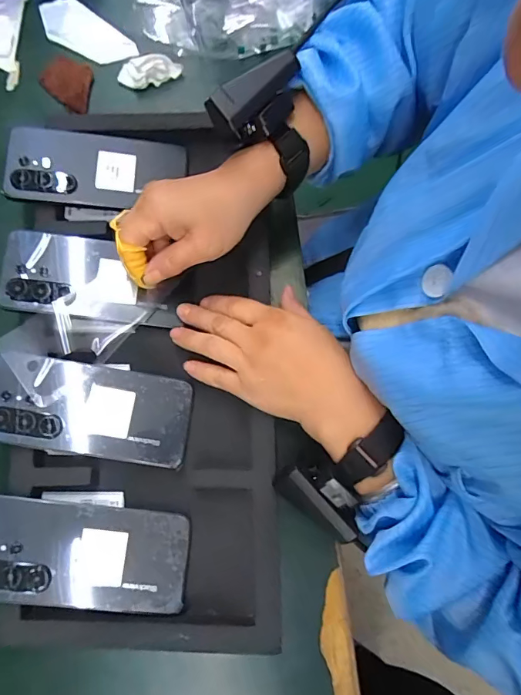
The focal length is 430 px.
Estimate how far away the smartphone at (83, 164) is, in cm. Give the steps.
Edges: (5, 155), (185, 175)
Actual span across the view ≈ 17.6 cm
Span in the image = √((185 - 5)² + (175 - 155)²) = 181 px
Depth = focal length × actual span / span in the image = 430 × 17.6 / 181 = 41.8 cm
